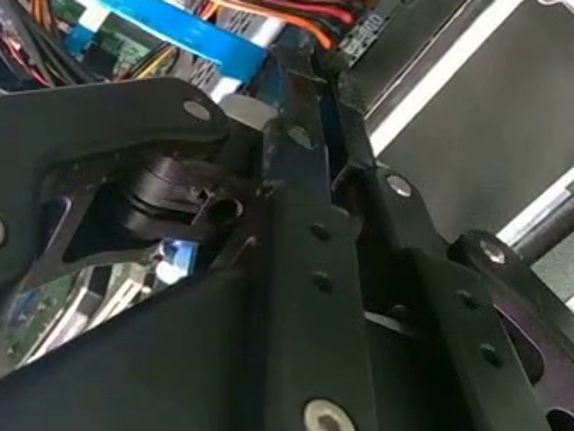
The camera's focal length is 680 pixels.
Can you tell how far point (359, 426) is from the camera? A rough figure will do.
Its depth is about 7 cm.

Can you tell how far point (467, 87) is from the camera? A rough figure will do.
Its depth is about 26 cm.

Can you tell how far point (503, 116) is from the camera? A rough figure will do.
Its depth is about 23 cm.

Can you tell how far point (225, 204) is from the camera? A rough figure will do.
Its depth is about 11 cm.

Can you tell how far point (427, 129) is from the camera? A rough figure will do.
Its depth is about 27 cm.

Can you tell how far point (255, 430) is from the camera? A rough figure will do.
Its depth is about 6 cm.

